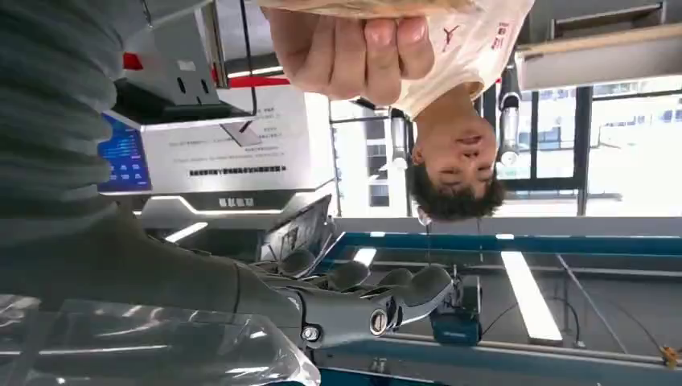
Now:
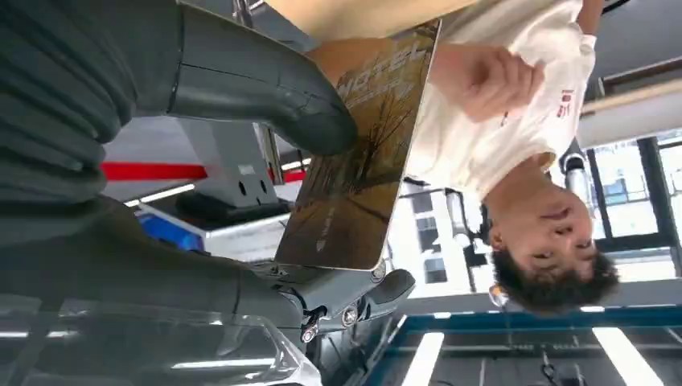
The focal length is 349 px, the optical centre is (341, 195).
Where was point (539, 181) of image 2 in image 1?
[462, 108]
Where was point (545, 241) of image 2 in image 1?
[454, 161]
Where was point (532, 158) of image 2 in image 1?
[463, 86]
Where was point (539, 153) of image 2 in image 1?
[470, 81]
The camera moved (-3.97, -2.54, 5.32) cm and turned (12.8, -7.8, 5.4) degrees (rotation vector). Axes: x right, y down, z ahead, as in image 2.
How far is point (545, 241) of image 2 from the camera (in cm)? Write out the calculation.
Same point in image 1: (454, 161)
Lens distortion: small
With the camera's turn undone = (454, 161) rotated by (-12.8, 7.8, -5.4) degrees = (509, 226)
Parallax in x = 509 - 545 = -36 px
Pixels from centre = 509 - 341 = 168 px
Depth = (focal length * move right - pixels from centre * move ahead) / parallax = (349 * (-3.97) - 168 * 5.32) / (-36) = (-1385.53 - 893.76) / (-36) = -2279.29 / (-36) = 63.3 cm
